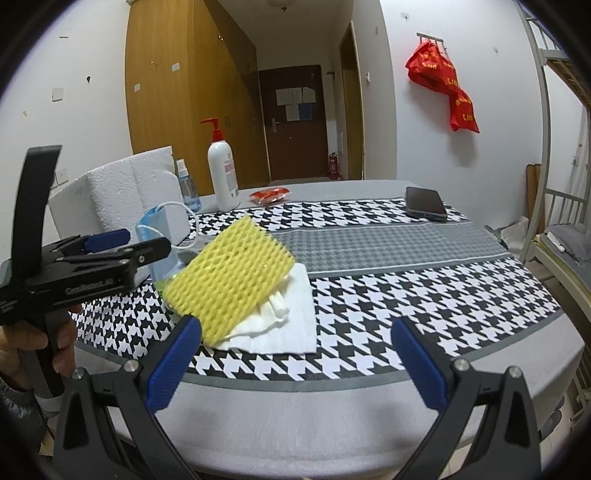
<question>Please compare the white pump bottle at (222, 173) and point (478, 318) and say which is nearer to the camera.</question>
<answer>point (478, 318)</answer>
<question>Please compare point (213, 115) and the small blue spray bottle at (188, 190) and say which is nearer to the camera.</question>
<answer>the small blue spray bottle at (188, 190)</answer>
<question>Please compare the dark phone at (424, 208) and the red packet at (267, 194) and say which is nearer to the camera.</question>
<answer>the dark phone</answer>
<question>Please compare point (477, 161) and the white tissue at (288, 321) and say which is nearer to the camera.</question>
<answer>the white tissue at (288, 321)</answer>
<question>Please compare point (384, 99) and point (243, 314) and say which is nearer to the camera.</question>
<answer>point (243, 314)</answer>
